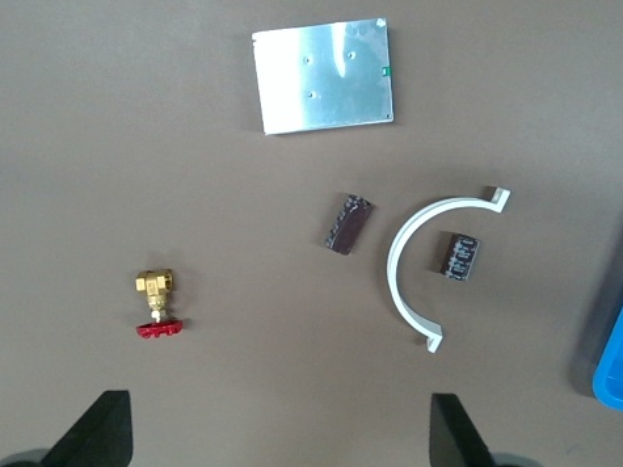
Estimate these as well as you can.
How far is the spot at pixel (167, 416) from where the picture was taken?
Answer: 0.639 metres.
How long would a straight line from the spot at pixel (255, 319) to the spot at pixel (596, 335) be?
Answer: 0.402 metres.
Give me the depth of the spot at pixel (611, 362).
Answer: 0.568 metres.
